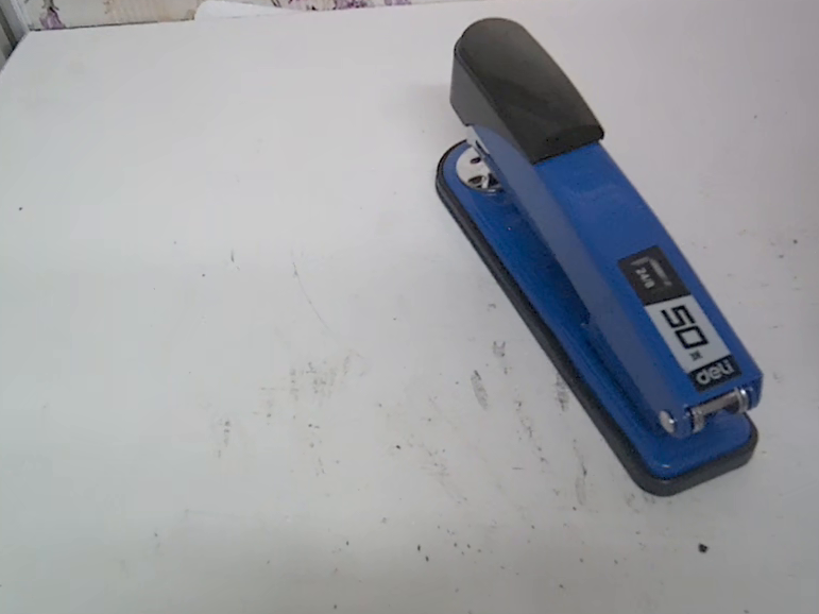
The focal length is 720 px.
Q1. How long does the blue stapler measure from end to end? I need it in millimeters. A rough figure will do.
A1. 145 millimeters

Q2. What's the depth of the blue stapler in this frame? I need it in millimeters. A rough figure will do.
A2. 201 millimeters

